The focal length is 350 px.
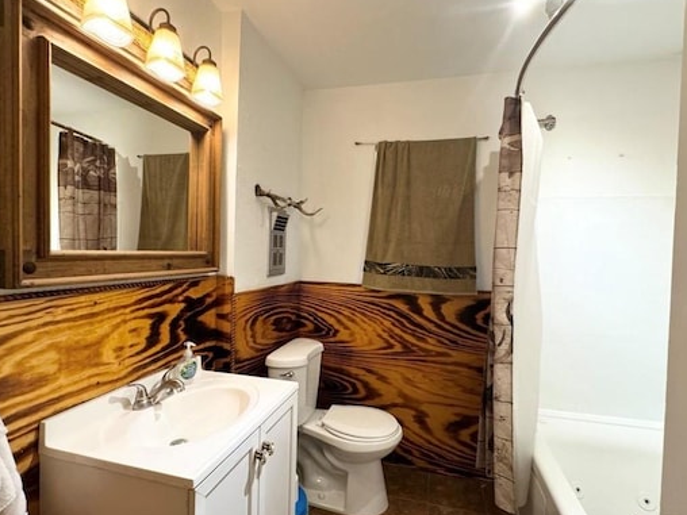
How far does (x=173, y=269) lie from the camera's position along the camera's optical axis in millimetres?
1314

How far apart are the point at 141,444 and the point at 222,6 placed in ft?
5.78

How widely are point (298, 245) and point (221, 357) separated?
2.98 feet

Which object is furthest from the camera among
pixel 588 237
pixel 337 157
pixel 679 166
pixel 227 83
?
pixel 337 157

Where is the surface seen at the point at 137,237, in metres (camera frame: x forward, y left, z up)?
(1.21, 0.72, 0.07)

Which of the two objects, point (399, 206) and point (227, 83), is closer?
point (227, 83)

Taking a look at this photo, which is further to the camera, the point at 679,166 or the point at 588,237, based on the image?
the point at 588,237

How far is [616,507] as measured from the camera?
1583 mm

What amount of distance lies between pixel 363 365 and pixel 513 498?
978 millimetres

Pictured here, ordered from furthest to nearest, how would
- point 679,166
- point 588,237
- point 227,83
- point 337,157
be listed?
1. point 337,157
2. point 588,237
3. point 227,83
4. point 679,166

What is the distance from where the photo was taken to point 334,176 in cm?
223

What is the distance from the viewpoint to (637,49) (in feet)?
5.62

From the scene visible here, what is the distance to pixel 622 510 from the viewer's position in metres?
1.58

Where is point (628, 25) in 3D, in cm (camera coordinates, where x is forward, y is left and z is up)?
(156, -128, 104)

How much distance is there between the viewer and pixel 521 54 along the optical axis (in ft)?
5.97

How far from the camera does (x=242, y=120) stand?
5.33 feet

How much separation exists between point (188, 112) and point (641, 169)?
221 cm

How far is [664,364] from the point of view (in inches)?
70.7

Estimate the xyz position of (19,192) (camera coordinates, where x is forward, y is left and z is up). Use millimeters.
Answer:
(825, 764, 152)

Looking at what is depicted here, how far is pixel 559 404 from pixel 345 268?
145cm

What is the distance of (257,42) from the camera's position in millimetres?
1732

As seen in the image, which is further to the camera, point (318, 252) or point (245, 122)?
point (318, 252)

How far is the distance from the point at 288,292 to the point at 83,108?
4.45 ft
